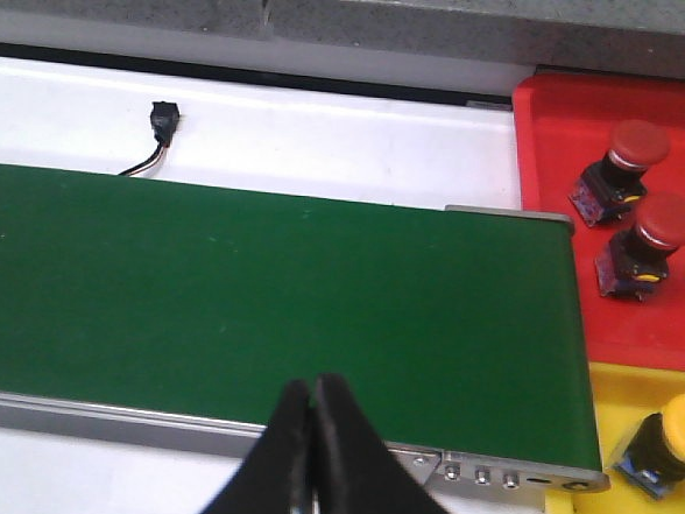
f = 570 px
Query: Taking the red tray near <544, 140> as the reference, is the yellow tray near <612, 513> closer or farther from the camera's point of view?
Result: Closer.
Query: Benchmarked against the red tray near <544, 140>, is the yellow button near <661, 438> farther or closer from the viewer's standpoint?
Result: Closer.
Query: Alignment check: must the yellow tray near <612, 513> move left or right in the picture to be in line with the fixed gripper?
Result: Left.
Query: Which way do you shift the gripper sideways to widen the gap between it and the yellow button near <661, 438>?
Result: Left.
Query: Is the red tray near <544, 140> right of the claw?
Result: Yes.
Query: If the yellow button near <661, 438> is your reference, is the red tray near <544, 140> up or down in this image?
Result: Up.
